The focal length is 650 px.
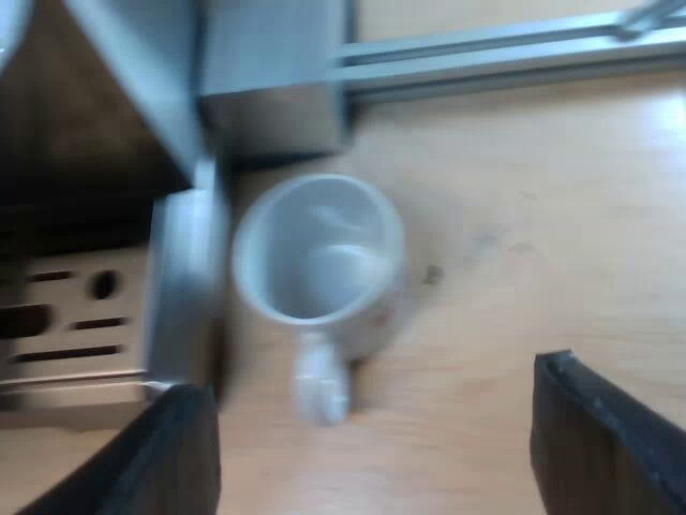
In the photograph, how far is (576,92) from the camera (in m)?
0.437

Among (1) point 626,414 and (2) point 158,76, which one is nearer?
(1) point 626,414

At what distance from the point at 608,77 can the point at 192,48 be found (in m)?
0.268

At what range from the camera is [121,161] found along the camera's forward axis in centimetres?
36.8

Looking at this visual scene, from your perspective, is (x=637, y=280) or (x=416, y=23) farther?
(x=416, y=23)

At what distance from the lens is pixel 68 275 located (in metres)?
0.385

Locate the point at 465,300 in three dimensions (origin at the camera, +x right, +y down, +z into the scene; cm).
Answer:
(6.9, 2.0, 40.1)

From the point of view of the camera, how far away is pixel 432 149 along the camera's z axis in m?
0.440

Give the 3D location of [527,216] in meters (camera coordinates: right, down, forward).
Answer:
(0.110, -0.033, 0.413)

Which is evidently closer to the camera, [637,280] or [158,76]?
[158,76]

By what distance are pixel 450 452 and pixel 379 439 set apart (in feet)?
0.134

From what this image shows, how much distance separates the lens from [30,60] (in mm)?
291

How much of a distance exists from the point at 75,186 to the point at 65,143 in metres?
0.047

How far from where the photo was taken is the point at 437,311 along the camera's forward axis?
0.401 meters

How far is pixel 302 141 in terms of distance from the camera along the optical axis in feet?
1.418

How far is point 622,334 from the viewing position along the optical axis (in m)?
0.380

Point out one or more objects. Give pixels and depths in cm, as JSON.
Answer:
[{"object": "white mug", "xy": [318, 264], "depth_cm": 41.2}, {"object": "metal rail", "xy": [504, 53], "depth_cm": 42.1}]

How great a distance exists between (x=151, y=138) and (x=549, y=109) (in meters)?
0.254
